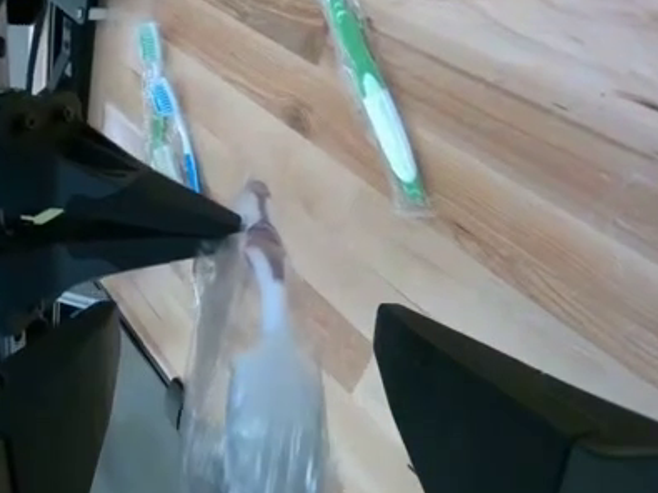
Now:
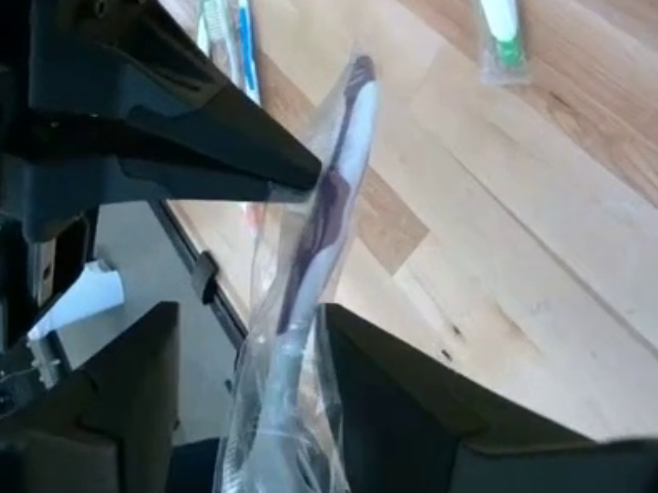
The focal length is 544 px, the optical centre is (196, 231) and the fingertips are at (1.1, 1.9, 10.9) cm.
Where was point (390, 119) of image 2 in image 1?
[326, 249]
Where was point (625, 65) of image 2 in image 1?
[507, 200]
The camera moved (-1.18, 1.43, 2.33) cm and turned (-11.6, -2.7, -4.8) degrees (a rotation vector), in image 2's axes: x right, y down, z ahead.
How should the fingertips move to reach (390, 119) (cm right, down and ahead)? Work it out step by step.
Same point in image 1: (326, 249)
Lens distortion: small
Without the rotation = (326, 249) rotated by (11.6, 2.7, 4.8) degrees = (358, 150)
Parallax in x = 358 - 390 = -32 px
Pixels from centre = 358 - 196 = 162 px
Depth = (focal length × move right - pixels from centre × move ahead) / parallax = (544 × (-1.18) - 162 × 2.33) / (-32) = (-641.92 - 377.46) / (-32) = -1019.38 / (-32) = 31.9 cm
Right of the camera ≈ 11.5 cm
Down from the camera ≈ -6.7 cm
Offset = (right, down, depth) - fingertips = (11.5, -6.7, 31.9) - (1.1, 1.9, 10.9) = (10.4, -8.6, 21.0) cm
Would closing now pinch that exact spot? no
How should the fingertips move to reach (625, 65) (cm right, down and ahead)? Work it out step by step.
Same point in image 1: (507, 200)
Lens distortion: small
Without the rotation = (507, 200) rotated by (11.6, 2.7, 4.8) degrees = (558, 113)
Parallax in x = 558 - 625 = -67 px
Pixels from centre = 558 - 196 = 362 px
Depth = (focal length × move right - pixels from centre × move ahead) / parallax = (544 × (-1.18) - 362 × 2.33) / (-67) = (-641.92 - 843.46) / (-67) = -1485.38 / (-67) = 22.2 cm
Right of the camera ≈ 17.8 cm
Down from the camera ≈ -6.8 cm
Offset = (right, down, depth) - fingertips = (17.8, -6.8, 22.2) - (1.1, 1.9, 10.9) = (16.7, -8.7, 11.3) cm
Would closing now pinch that exact spot? no
